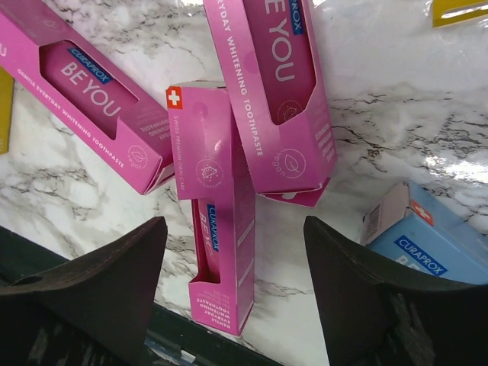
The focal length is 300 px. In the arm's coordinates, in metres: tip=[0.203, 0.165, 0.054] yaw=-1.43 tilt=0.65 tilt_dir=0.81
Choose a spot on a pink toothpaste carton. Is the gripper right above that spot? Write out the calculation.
Pink toothpaste carton: pixel (263, 37)
Going straight down, the gripper lands at: (246, 211)
Offset right in the image ≈ 0.012 m
Offset up in the image ≈ 0.083 m
Image right, in the arm's axes = (cos(yaw), sin(yaw)) = (cos(-1.43), sin(-1.43)) = (0.140, -0.990)
Image up, in the arm's axes = (-sin(yaw), cos(yaw)) = (0.990, 0.140)
Move = offset right × image right + offset up × image up = 0.012 × (0.140, -0.990) + 0.083 × (0.990, 0.140) = (0.084, 0.000) m
Target = tip + move = (0.203, 0.165) + (0.084, 0.000) = (0.287, 0.165) m
Length of the move = √(0.084² + 0.000²) = 0.084 m
Lined up (within 0.02 m)? 0.084 ≥ 0.02, so no
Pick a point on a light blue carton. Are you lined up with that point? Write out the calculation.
Light blue carton: pixel (409, 228)
Going straight down, the gripper lands at: (246, 211)
Offset right in the image ≈ 0.076 m
Offset up in the image ≈ 0.012 m (measured parallel to the ground, though from here the point appears below the landing spot)
Image right, in the arm's axes = (cos(yaw), sin(yaw)) = (cos(-1.43), sin(-1.43)) = (0.140, -0.990)
Image up, in the arm's axes = (-sin(yaw), cos(yaw)) = (0.990, 0.140)
Move = offset right × image right + offset up × image up = 0.076 × (0.140, -0.990) + 0.012 × (0.990, 0.140) = (0.023, -0.074) m
Target = tip + move = (0.203, 0.165) + (0.023, -0.074) = (0.226, 0.091) m
Length of the move = √(0.023² + (-0.074)²) = 0.077 m
Lined up (within 0.02 m)? 0.077 ≥ 0.02, so no
